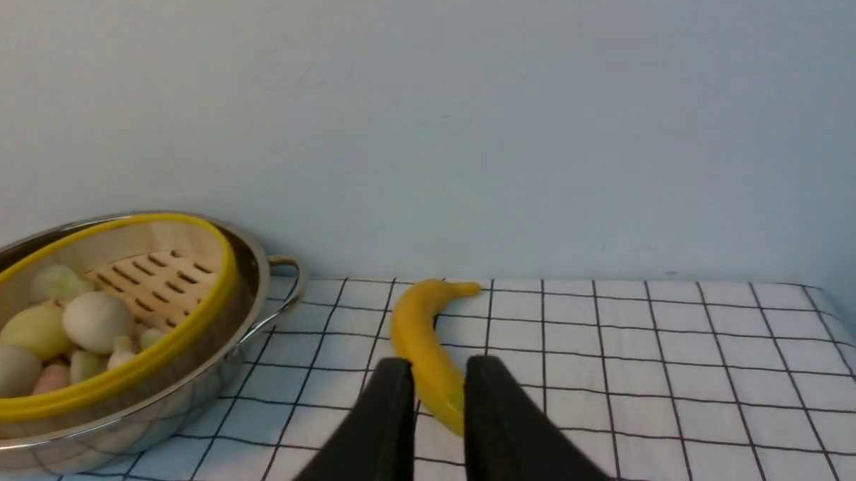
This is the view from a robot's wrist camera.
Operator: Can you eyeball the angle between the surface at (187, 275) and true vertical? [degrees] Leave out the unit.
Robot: 76
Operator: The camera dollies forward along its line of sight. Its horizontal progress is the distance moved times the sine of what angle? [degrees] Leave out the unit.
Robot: 58
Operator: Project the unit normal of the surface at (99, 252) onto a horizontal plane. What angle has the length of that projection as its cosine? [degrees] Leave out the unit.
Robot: 16
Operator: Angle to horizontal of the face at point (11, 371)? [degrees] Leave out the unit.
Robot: 44
